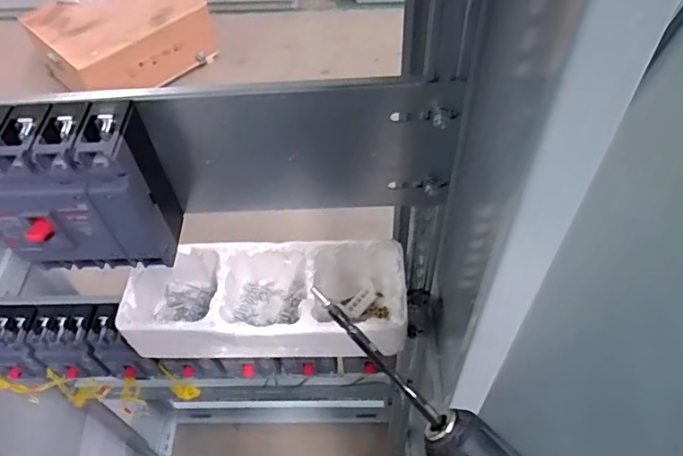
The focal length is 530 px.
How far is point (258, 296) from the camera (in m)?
0.637
